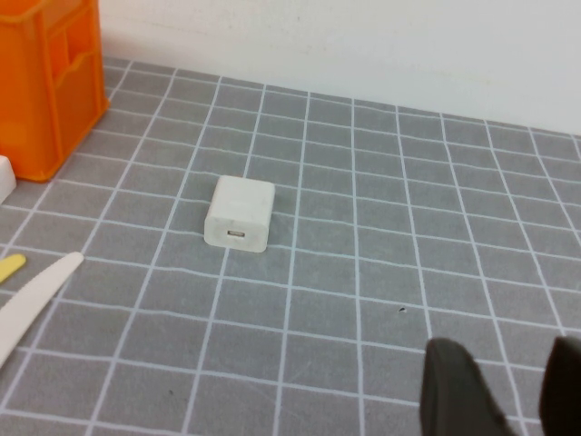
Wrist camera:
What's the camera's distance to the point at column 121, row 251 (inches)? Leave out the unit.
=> 15.3
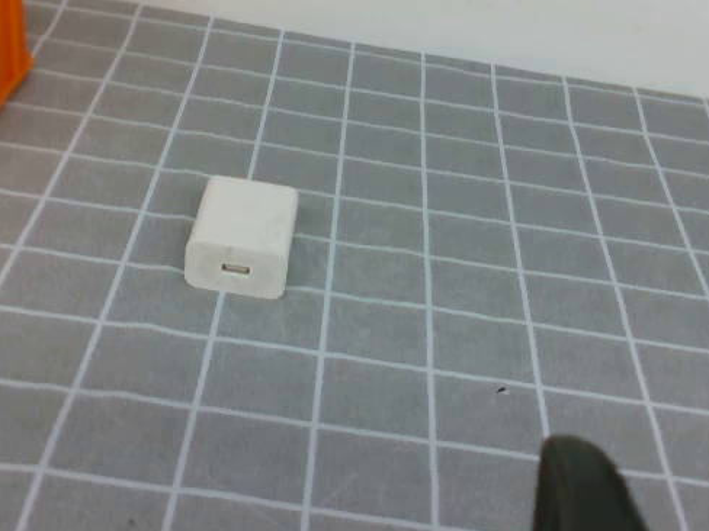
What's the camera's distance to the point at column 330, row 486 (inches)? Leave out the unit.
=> 13.3
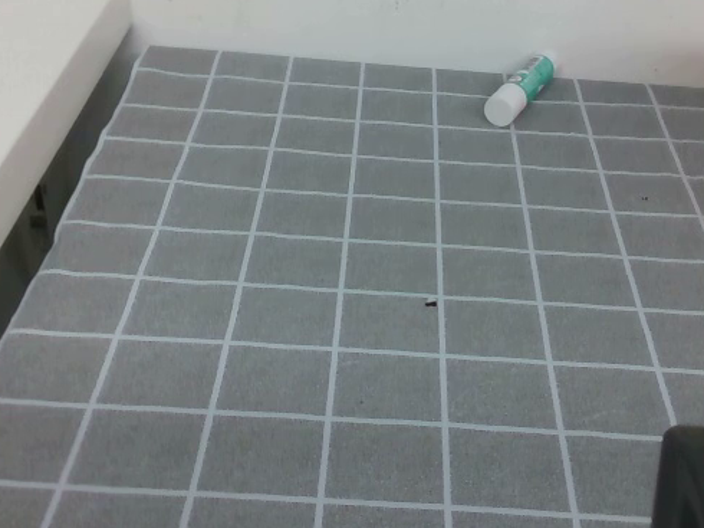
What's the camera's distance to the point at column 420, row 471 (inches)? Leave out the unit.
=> 12.8
